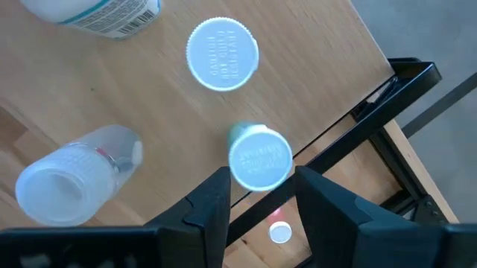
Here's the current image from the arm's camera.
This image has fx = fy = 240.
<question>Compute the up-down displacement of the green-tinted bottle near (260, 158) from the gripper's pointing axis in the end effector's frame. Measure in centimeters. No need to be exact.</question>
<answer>Just 1 cm up.</answer>
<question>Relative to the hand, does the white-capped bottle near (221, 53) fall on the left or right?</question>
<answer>That's left.</answer>
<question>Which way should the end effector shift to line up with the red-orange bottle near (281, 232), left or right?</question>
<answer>Right, I think.</answer>
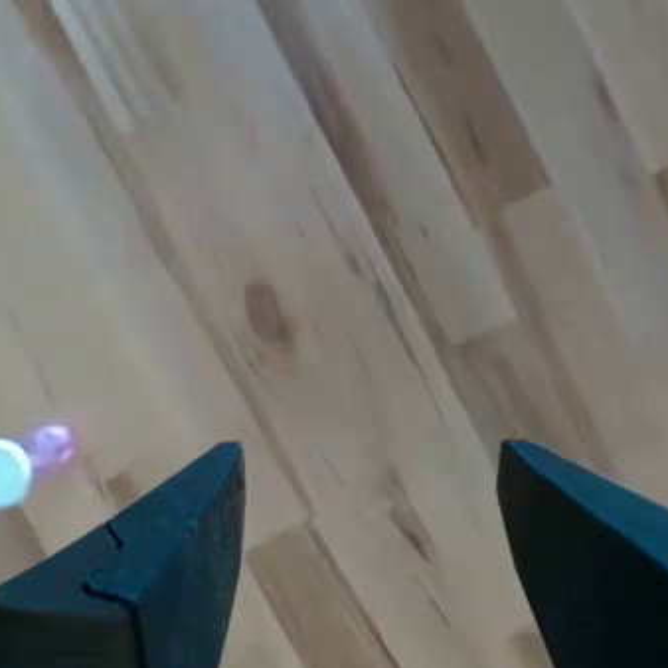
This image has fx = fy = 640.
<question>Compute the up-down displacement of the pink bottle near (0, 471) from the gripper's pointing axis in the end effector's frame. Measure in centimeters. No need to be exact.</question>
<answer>Just 8 cm down.</answer>
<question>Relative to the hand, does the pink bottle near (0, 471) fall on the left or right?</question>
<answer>That's left.</answer>
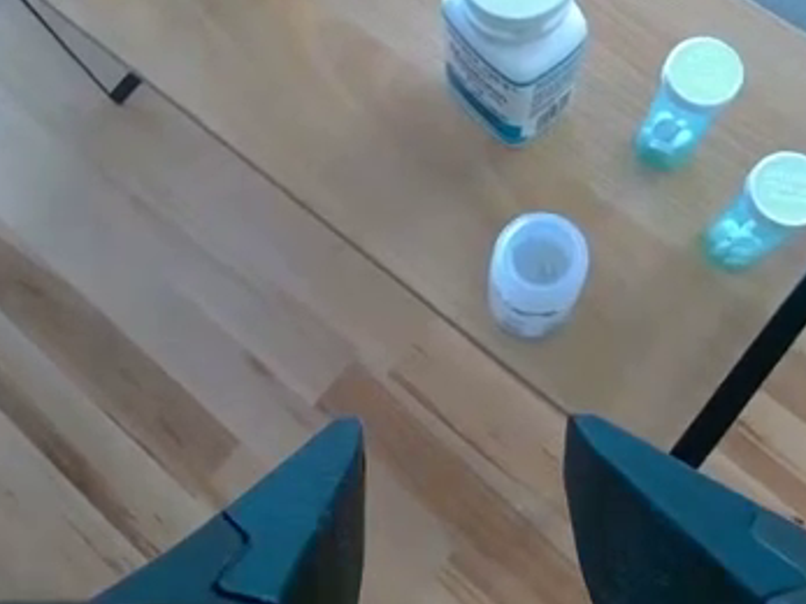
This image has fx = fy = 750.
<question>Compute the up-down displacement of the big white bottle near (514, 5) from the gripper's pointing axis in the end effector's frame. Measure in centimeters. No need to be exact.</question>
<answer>Just 7 cm up.</answer>
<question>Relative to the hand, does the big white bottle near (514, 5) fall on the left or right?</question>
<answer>That's right.</answer>
